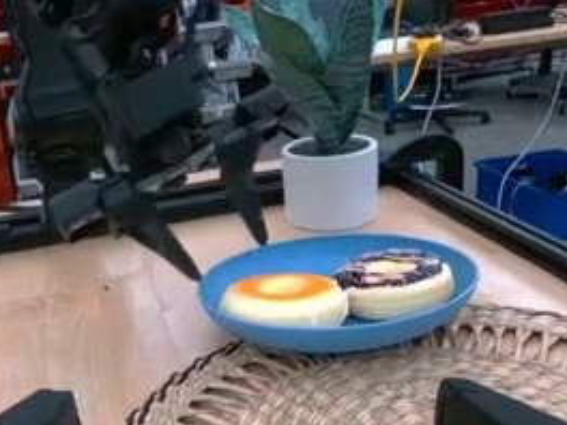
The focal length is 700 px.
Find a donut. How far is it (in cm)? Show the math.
Pixel: (280, 297)
Opposite edges: (222, 299), (346, 299)
Apparent size = 346 - 222 = 124 px
Actual size ≈ 8.3 cm
Depth = focal length * actual size / apparent size = 700 * 8.3 / 124 = 46.9 cm
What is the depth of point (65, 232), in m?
0.467
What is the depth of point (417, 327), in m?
0.423
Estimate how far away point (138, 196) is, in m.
0.464
